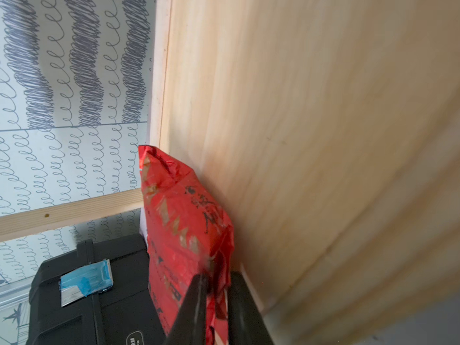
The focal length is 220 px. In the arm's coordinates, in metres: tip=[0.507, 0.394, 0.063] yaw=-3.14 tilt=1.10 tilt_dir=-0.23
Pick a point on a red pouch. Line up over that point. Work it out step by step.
Red pouch: pixel (186, 226)
Going straight down, the gripper lands at: (245, 272)
Offset right in the image ~ -0.011 m
Offset up in the image ~ 0.023 m
Image right, in the arm's axes = (cos(yaw), sin(yaw)) = (cos(-3.14), sin(-3.14)) = (-1.000, -0.002)
Image up, in the arm's axes = (-sin(yaw), cos(yaw)) = (0.002, -1.000)
Move = offset right * image right + offset up * image up = -0.011 * (-1.000, -0.002) + 0.023 * (0.002, -1.000) = (0.011, -0.023) m
New position = tip + move = (0.507, 0.394) + (0.011, -0.023) = (0.518, 0.371) m
Distance to move = sqrt(0.011**2 + (-0.023)**2) = 0.025 m
Lined up to begin with (within 0.02 m)? 0.025 >= 0.02, so no
